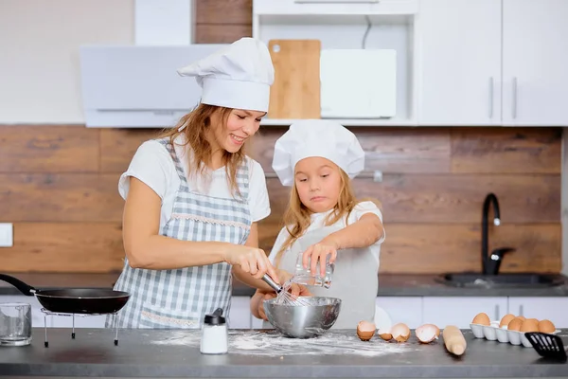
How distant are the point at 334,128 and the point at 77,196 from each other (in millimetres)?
1505

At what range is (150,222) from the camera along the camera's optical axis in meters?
2.12

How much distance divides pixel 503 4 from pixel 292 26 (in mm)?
878

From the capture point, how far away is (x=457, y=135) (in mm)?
3598

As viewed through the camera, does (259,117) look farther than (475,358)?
Yes

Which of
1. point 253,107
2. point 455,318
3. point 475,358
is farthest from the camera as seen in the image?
point 455,318

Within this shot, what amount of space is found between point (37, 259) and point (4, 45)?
95 cm

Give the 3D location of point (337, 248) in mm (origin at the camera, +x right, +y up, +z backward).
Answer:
(147, -163, -2240)

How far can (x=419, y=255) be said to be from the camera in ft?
11.8

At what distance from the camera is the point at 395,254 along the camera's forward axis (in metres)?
3.61

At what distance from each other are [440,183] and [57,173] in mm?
1704

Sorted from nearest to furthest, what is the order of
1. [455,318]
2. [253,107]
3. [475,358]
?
[475,358]
[253,107]
[455,318]

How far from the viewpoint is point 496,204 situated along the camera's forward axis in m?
3.49

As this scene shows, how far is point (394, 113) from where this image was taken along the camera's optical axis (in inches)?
133

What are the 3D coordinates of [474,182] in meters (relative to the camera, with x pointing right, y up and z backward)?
(0.85, 0.03, -3.61)

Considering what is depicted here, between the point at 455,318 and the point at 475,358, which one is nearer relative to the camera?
the point at 475,358

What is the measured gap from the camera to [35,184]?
3.61 m

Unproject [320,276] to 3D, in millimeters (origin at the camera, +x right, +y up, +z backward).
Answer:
(90, -215, -2016)

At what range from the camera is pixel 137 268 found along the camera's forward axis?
88.1 inches

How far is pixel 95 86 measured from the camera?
10.6ft

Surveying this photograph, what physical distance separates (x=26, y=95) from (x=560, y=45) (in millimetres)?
2278

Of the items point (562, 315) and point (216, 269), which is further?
point (562, 315)

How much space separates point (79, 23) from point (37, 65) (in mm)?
265
